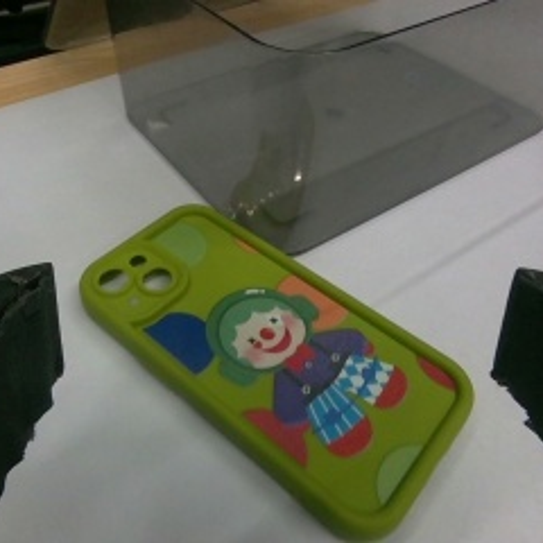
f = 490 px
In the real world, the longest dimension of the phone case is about 147 mm.
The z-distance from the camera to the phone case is 173 mm.
